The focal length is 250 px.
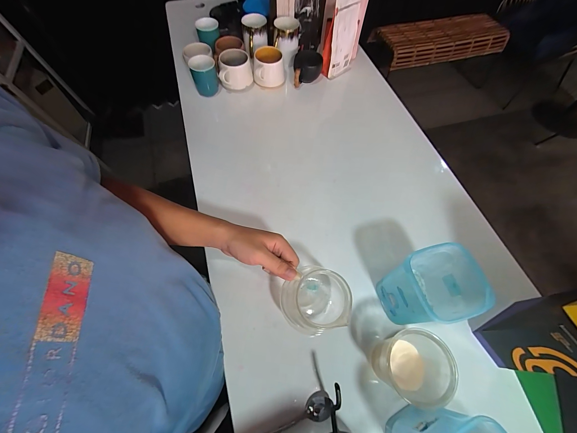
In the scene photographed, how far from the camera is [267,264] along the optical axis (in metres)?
0.341

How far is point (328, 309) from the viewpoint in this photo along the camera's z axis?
1.482 feet

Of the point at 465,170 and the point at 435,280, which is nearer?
the point at 435,280

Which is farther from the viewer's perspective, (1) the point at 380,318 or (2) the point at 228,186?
(2) the point at 228,186

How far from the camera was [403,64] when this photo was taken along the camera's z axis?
1852 mm

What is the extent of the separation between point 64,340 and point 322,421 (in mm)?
371

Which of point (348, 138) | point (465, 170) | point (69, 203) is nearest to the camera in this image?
point (69, 203)

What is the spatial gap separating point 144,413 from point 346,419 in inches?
12.14

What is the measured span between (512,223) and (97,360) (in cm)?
216.4

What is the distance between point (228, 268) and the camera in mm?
484

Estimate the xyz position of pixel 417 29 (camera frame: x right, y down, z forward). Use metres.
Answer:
(0.917, -1.328, 1.796)

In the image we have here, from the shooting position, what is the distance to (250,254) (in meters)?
0.343

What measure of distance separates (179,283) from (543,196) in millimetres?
2345

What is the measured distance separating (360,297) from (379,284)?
4.4 centimetres

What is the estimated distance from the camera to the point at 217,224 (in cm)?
36.5

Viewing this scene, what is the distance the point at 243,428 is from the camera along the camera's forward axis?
1.235ft

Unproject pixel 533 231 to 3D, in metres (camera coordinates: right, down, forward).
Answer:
(1.526, 0.091, 1.575)

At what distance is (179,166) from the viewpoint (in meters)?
1.884

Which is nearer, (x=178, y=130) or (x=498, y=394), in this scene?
(x=498, y=394)

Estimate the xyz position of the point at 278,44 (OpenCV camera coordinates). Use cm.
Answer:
(-2.9, -48.8, 71.7)

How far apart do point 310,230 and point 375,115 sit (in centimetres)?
46.2

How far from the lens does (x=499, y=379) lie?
41.5cm

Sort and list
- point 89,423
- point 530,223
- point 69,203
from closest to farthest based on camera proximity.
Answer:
point 89,423 < point 69,203 < point 530,223
